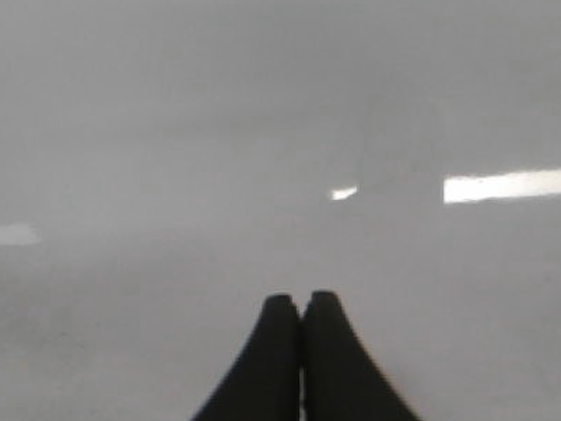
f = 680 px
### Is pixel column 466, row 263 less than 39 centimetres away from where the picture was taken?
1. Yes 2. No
1

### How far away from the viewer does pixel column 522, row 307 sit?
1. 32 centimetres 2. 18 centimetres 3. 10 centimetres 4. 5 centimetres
2

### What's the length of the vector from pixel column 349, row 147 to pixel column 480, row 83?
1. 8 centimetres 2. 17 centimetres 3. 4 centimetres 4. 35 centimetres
3

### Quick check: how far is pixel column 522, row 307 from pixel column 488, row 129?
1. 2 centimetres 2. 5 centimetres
2

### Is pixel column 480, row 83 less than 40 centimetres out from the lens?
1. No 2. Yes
2

